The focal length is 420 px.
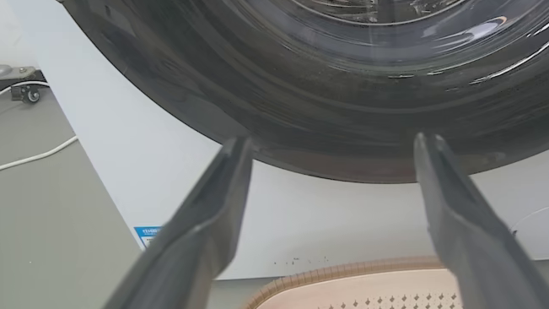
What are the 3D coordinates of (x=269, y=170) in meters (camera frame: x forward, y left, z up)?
(0.422, 0.004, -0.016)

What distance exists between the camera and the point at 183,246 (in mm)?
81

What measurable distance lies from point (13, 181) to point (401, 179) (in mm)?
782

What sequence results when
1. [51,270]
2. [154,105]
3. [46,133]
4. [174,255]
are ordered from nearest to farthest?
[174,255], [154,105], [51,270], [46,133]

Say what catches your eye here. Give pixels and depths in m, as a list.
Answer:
- white washing machine [346,219]: 0.460 m

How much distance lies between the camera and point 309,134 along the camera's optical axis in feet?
1.130

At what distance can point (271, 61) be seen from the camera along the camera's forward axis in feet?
1.066

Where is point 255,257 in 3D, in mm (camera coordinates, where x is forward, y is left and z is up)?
(523, 22, -124)

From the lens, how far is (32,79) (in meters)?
1.087

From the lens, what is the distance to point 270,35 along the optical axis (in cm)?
32.5

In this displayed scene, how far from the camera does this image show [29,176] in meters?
0.864

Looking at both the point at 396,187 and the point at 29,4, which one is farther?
the point at 396,187

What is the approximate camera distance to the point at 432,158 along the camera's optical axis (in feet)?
0.284

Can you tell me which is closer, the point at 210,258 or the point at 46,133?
the point at 210,258

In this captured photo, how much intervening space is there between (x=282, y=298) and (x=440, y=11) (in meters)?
0.302

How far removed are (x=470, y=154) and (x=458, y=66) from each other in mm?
76

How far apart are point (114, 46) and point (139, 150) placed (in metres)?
0.132

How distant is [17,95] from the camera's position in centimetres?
106.1
